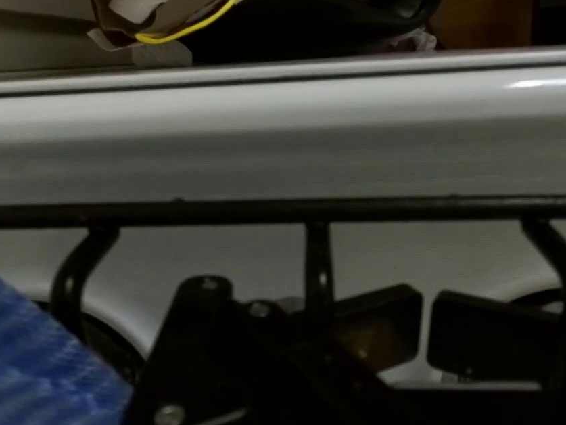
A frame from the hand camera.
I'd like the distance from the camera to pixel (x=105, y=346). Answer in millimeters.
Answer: 223 mm.
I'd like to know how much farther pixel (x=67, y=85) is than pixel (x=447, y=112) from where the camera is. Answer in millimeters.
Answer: 27 mm.
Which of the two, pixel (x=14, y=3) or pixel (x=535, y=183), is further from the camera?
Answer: Pixel (x=14, y=3).
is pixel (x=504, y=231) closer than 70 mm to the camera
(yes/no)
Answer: No.
